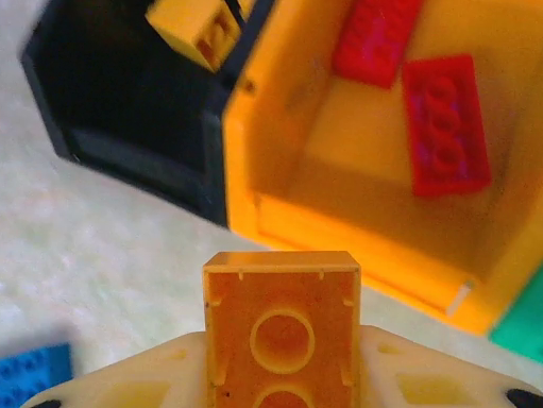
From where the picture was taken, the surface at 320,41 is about 19 cm away.
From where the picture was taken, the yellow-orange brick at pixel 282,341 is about 8 cm away.
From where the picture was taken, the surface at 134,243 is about 25 cm away.
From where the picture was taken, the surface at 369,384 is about 7 cm away.
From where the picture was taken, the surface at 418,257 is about 17 cm away.
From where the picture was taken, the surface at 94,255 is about 26 cm away.
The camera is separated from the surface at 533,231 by 13 cm.
